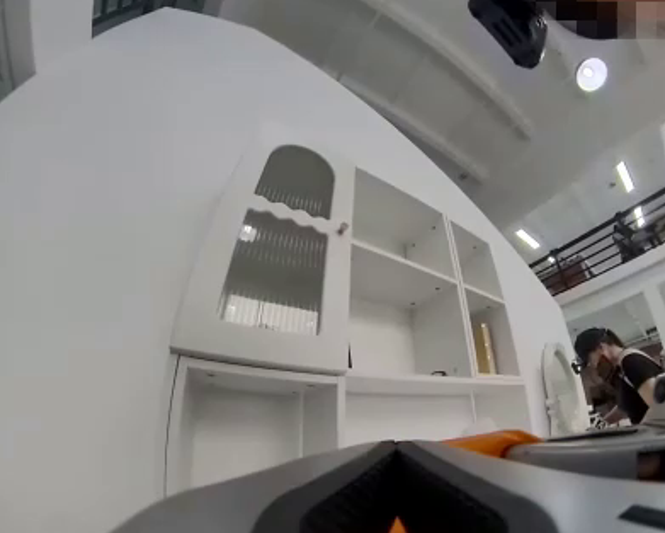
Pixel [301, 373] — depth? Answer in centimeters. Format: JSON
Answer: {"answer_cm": 43.0}
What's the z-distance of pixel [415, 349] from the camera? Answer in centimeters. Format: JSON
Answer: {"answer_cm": 84.8}
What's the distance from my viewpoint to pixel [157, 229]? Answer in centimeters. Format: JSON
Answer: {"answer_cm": 68.7}
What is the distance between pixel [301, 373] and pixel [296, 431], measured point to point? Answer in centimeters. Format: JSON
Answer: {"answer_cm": 24.1}
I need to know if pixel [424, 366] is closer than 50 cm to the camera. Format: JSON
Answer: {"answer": false}
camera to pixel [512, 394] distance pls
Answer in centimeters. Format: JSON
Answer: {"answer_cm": 74.4}
